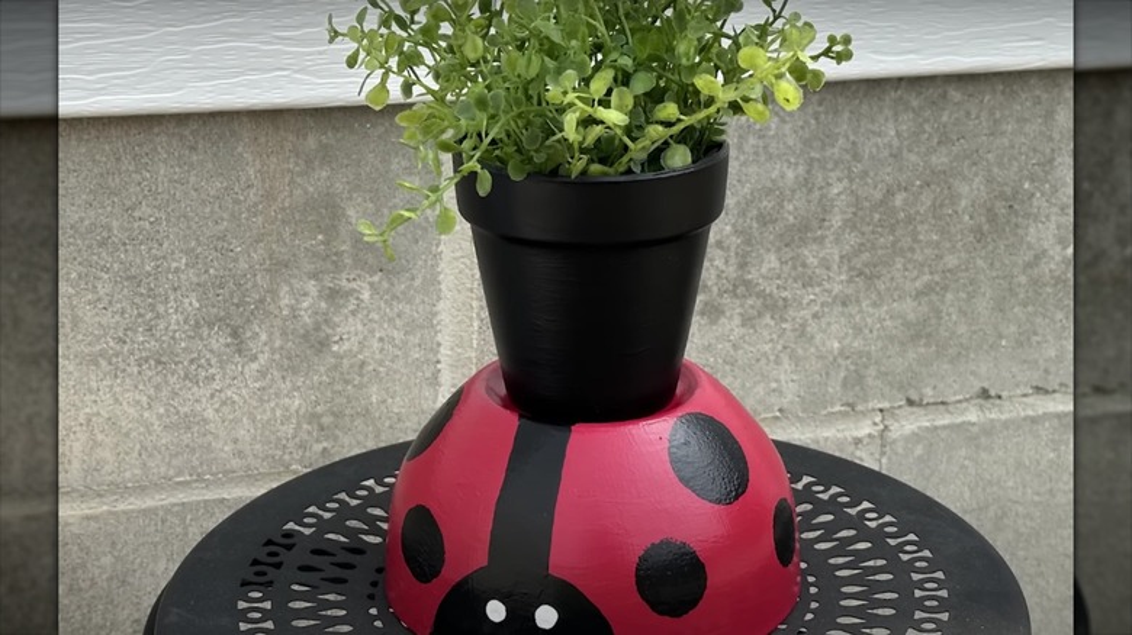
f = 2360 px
Pick the farther one: the spot at pixel (116, 464) or the black flower pot near (592, 283).
Answer:
The spot at pixel (116, 464).
Report the point-to-point distance between the black flower pot near (592, 283) and the spot at pixel (523, 109).
Answer:
Roughly 0.10 m.
How much more depth does the spot at pixel (334, 242) have than the spot at pixel (523, 109)?
Answer:
Roughly 0.56 m.
Where along the depth axis is the spot at pixel (126, 28), counting from the camera?
Answer:
Roughly 1.71 m.
Measure how far the spot at pixel (116, 464) and the spot at pixel (126, 28) are from each other.
Answer:
Roughly 0.33 m.
